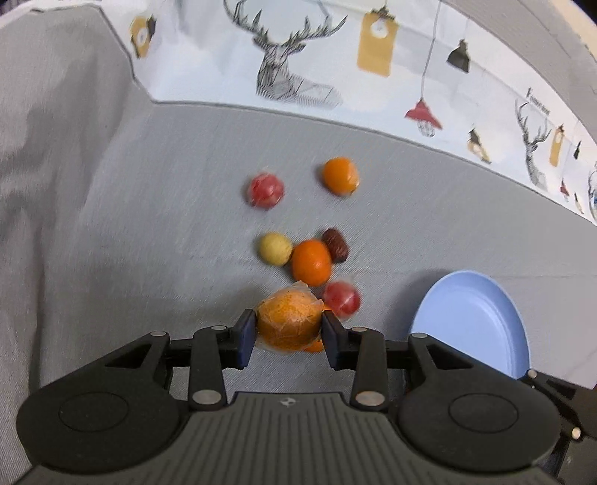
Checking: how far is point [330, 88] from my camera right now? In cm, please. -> 36.1 cm
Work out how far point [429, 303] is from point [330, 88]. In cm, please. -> 32.3 cm
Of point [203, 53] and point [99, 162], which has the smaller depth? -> Point [99, 162]
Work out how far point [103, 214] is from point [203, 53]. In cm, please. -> 28.6 cm
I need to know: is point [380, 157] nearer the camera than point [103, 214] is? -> No
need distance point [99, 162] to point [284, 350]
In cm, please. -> 25.1 cm
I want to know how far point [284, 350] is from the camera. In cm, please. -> 14.2 cm
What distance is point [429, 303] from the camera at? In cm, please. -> 23.5 cm
